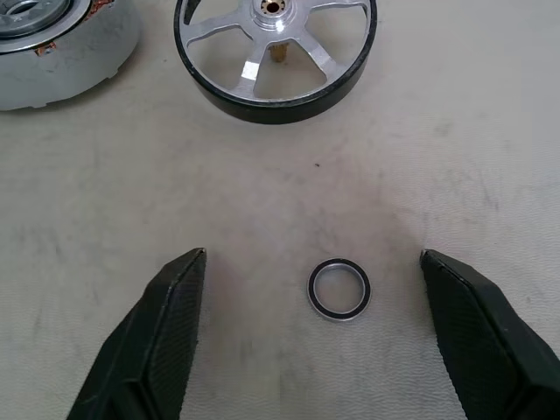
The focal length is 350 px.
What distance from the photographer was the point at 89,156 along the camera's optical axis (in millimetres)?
131

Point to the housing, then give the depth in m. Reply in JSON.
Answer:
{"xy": [272, 104], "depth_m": 0.119}

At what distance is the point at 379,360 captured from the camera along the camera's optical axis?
3.82 inches

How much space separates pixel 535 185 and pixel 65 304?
16.0 cm

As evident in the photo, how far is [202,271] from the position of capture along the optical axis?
0.317 ft

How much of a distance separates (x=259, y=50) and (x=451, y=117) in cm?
7.6

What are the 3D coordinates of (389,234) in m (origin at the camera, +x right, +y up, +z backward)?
(0.037, -0.009, -0.112)

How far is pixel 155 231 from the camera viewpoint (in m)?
0.116

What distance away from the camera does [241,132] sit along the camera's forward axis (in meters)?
0.131

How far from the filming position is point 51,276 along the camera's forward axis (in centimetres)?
11.3

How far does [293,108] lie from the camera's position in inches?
4.78

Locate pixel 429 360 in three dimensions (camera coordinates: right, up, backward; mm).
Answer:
(42, -43, -96)

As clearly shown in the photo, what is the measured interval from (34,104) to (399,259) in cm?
14.8

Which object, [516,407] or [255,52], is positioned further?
[255,52]

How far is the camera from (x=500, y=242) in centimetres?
10.8

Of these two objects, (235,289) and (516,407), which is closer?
(516,407)

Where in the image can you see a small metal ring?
(339,287)

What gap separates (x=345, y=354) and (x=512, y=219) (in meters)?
0.070

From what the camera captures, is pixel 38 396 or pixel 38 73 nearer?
pixel 38 396
